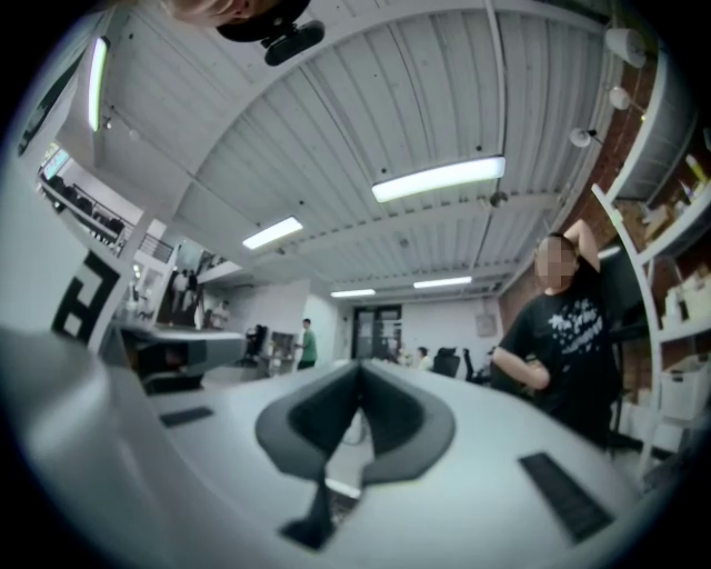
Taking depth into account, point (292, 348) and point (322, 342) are 1.0 m apart.
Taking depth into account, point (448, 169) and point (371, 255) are 2.2 m apart.
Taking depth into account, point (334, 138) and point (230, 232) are 2.7 m apart.
